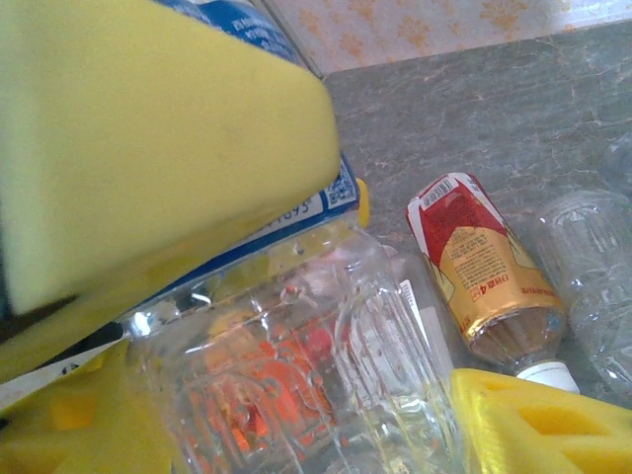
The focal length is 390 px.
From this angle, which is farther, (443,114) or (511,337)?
(443,114)

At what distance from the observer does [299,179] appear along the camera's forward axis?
0.05 meters

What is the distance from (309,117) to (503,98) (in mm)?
460

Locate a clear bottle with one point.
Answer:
(295,335)

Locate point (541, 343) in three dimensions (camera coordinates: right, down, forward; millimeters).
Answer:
(134, 66, 231)

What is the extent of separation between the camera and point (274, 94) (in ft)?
0.16

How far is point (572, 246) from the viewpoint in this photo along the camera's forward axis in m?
0.24

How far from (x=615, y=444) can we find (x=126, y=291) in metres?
0.07

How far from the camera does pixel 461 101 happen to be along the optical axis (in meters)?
0.48

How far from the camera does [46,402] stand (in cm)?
6.8

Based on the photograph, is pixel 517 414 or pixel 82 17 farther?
pixel 517 414

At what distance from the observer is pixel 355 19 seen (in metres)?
0.64

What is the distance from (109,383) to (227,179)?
0.06 meters

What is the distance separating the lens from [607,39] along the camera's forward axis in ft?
1.31

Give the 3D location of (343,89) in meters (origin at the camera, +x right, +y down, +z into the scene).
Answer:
(0.042, -0.258, 0.690)

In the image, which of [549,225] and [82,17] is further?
[549,225]

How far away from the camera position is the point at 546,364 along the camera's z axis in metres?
0.22

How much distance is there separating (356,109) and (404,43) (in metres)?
0.13
